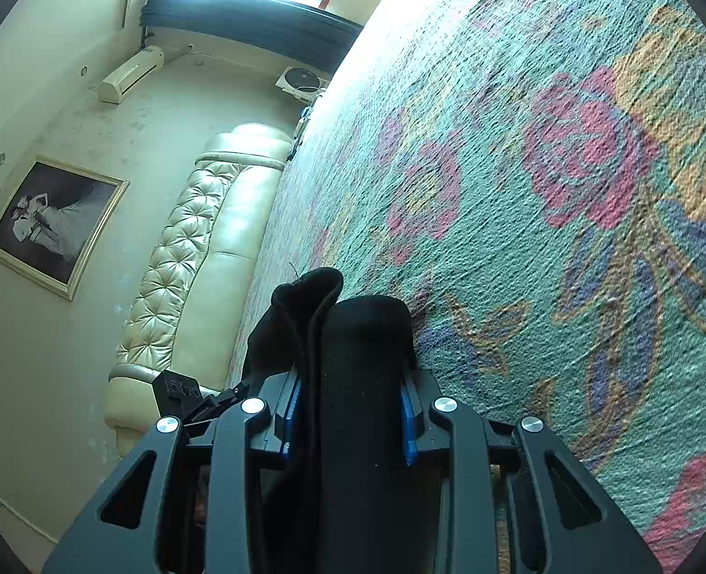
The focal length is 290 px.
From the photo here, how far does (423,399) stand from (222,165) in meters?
1.637

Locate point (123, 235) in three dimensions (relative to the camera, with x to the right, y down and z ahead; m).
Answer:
(-1.315, -0.284, 1.241)

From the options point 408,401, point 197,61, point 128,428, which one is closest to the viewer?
point 408,401

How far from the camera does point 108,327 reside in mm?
1093

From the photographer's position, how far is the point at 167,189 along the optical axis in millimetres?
1402

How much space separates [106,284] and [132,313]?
0.366 meters

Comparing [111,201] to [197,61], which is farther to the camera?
[197,61]

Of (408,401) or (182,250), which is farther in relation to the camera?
(182,250)

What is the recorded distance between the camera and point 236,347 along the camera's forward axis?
1.033 m

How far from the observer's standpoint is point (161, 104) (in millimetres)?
1551

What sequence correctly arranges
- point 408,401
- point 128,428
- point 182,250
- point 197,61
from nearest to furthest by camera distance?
point 408,401 < point 128,428 < point 182,250 < point 197,61

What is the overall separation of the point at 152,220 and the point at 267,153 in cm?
77.1

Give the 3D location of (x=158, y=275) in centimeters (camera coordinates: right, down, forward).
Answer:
(-90.9, -4.6, 112.1)

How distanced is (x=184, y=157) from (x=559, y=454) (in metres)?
2.050

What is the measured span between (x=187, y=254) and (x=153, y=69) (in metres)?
2.213

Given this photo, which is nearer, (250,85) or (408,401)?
(408,401)

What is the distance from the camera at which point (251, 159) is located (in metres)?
1.385

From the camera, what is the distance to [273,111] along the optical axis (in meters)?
1.883

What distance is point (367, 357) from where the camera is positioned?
0.328 ft

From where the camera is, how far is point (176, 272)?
3.744 feet

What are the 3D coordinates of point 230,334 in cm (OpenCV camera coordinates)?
(-49.6, 19.5, 108.7)

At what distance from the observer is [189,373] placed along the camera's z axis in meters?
0.996

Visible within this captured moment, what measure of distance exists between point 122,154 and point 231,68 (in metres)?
1.355
